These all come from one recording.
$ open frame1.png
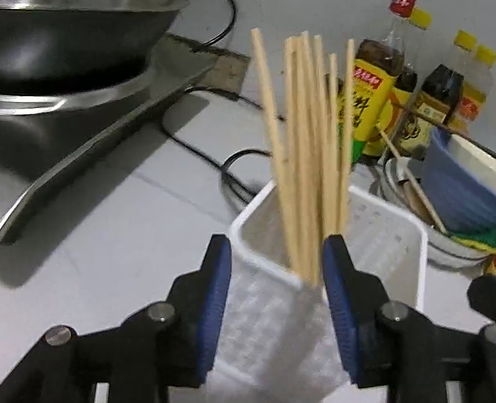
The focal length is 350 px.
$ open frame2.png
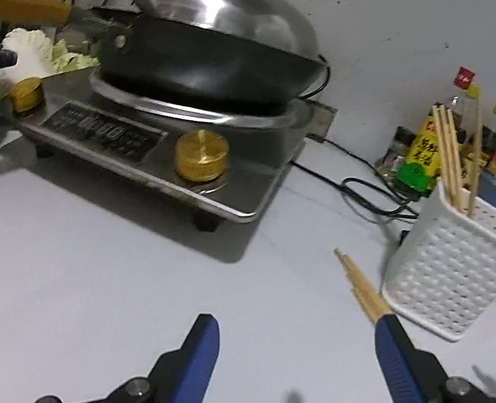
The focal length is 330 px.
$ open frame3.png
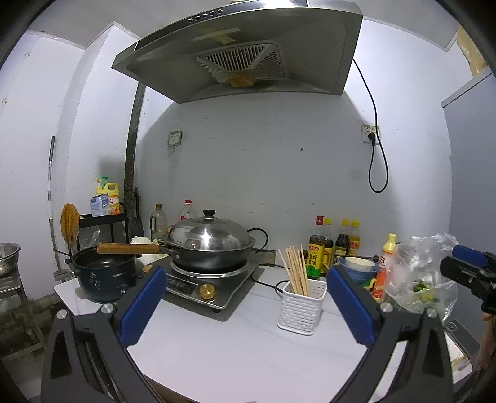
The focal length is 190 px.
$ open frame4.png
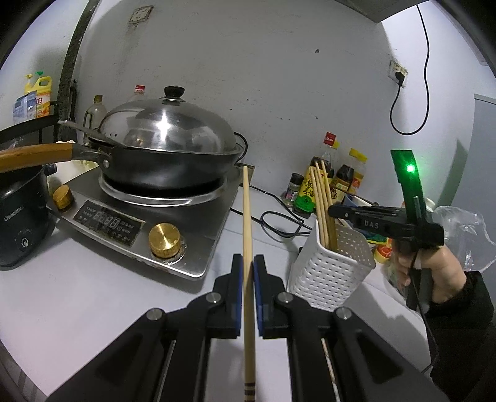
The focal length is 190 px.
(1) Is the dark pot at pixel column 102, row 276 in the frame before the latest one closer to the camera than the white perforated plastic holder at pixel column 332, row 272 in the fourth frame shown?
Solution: No
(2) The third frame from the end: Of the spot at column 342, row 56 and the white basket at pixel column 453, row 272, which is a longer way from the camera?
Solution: The spot at column 342, row 56
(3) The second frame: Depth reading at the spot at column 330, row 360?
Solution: About 22.0 cm
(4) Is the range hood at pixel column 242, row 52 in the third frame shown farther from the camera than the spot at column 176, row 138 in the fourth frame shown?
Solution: Yes
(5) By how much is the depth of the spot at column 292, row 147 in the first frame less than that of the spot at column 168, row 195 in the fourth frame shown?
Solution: 7.3 cm
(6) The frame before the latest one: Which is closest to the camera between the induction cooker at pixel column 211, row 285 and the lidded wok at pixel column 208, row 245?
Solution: The induction cooker
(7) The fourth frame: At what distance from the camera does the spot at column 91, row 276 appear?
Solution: About 20.7 cm
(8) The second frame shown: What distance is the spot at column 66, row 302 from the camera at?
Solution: About 20.2 cm
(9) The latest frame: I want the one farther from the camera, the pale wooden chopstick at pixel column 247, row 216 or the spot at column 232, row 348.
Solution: The spot at column 232, row 348
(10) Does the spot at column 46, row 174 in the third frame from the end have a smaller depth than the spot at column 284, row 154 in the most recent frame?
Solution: Yes
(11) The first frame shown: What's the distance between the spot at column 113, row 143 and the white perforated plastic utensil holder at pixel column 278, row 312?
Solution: About 26.2 cm
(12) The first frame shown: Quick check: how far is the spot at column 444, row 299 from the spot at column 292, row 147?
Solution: About 26.0 cm
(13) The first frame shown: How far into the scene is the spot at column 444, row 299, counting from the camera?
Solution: About 32.5 cm
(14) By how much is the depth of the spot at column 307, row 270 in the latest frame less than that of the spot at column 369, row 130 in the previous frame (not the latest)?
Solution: 42.4 cm
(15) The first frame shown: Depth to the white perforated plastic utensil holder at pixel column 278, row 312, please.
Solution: About 15.9 cm
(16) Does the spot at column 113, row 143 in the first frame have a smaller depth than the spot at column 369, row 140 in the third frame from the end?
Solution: Yes
